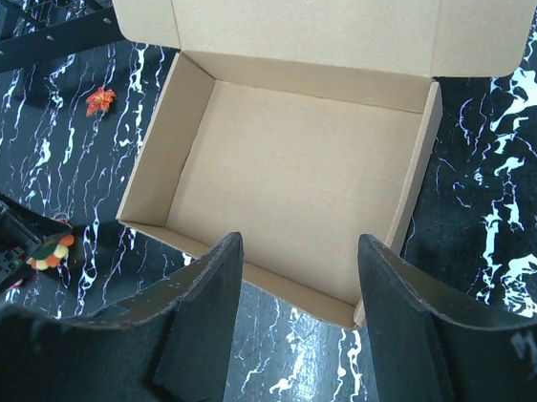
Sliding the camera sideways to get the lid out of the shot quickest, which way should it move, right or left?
left
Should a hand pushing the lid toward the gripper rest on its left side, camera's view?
no
